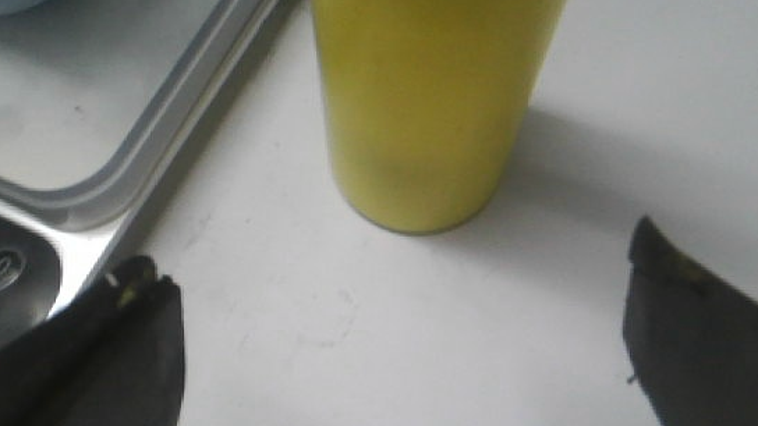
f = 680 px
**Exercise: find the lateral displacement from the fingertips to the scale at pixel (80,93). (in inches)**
The off-center distance of the scale at pixel (80,93) from the gripper centerline is 3.9 in left.

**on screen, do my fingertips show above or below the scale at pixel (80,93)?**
The fingertips appear below the scale at pixel (80,93) in the image.

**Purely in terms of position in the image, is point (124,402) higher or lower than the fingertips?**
In the image, point (124,402) appears lower than the fingertips.

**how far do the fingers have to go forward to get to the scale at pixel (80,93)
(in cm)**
Counting only the direction the gripper points, the scale at pixel (80,93) is ahead of the jaw tips by 10.6 cm.

